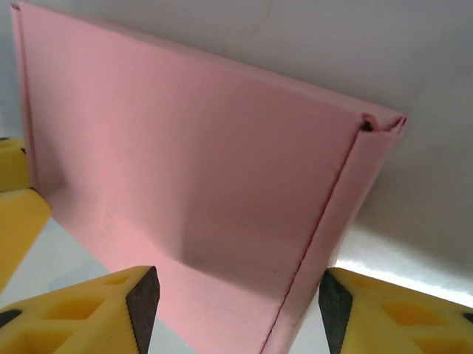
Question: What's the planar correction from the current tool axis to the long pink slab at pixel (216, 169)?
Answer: 0.7 centimetres to the left, 3.4 centimetres up

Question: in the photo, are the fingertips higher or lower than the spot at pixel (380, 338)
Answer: higher

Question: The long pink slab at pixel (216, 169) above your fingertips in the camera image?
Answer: yes

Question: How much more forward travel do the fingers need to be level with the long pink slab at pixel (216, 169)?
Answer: 1.3 centimetres

